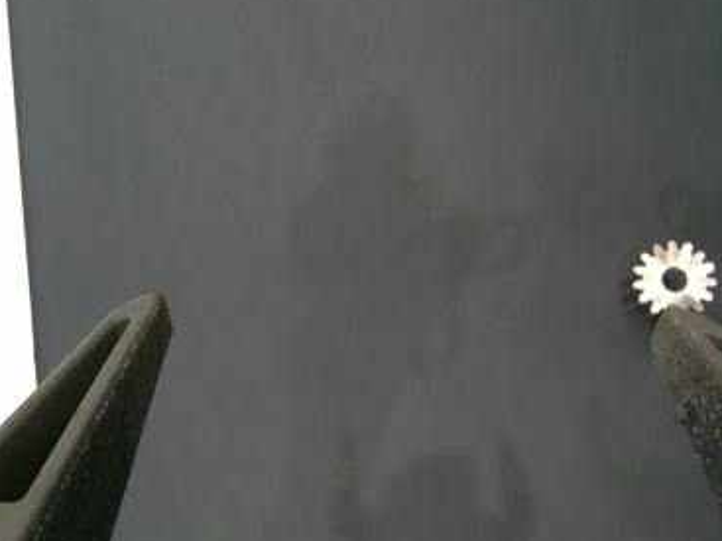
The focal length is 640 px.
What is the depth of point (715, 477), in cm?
10.5
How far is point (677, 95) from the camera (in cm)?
44.8
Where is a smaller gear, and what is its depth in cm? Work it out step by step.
Position in the image: (677, 282)
Opposite edges: (638, 278), (710, 275)
Apparent size = sqrt((710 - 638)^2 + (278 - 275)^2) = 72 px
Actual size ≈ 4.4 cm
Depth = focal length * actual size / apparent size = 640 * 4.4 / 72 = 39.1 cm
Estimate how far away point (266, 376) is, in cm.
45.7
